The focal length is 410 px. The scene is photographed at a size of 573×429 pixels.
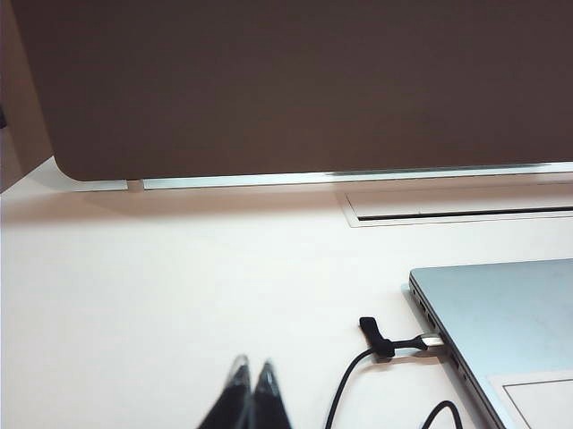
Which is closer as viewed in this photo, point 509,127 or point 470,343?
point 470,343

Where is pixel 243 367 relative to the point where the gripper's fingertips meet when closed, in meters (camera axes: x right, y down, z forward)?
(-0.029, 0.079, 0.217)

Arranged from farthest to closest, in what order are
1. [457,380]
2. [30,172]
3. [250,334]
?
[30,172] → [250,334] → [457,380]

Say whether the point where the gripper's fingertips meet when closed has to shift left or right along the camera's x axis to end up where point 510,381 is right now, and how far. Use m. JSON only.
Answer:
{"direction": "right", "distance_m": 0.153}

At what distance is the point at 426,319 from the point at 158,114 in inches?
17.22

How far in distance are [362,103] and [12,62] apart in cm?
50.4

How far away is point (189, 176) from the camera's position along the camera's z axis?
2.039ft

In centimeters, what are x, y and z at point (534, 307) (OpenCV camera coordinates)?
(19.9, 7.6, 33.9)

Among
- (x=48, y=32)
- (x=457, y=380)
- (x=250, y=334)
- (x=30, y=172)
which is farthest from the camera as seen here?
(x=30, y=172)

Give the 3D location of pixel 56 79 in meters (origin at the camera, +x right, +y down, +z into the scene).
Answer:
(-0.309, -0.178, 0.532)

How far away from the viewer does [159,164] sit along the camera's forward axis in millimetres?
607

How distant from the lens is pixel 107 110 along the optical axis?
55.9cm

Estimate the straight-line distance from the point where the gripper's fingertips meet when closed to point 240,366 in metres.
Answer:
0.234

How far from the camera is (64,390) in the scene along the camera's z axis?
0.969ft

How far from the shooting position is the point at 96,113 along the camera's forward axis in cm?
56.1

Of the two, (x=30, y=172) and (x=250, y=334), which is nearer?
(x=250, y=334)

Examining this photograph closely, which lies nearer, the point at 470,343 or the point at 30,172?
the point at 470,343

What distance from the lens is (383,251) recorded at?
463 millimetres

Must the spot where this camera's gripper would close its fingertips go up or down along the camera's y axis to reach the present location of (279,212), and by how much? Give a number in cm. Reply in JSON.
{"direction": "up", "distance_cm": 4.3}

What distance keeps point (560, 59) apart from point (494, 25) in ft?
0.386

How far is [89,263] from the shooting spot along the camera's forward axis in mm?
449

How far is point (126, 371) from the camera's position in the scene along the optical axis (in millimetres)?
310

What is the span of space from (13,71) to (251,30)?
1.205ft

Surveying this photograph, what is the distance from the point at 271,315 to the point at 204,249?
0.144 meters

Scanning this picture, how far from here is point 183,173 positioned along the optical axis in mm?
618

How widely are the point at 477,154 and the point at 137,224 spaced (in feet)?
1.700

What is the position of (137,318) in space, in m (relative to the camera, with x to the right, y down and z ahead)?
(-0.140, 0.092, 0.365)
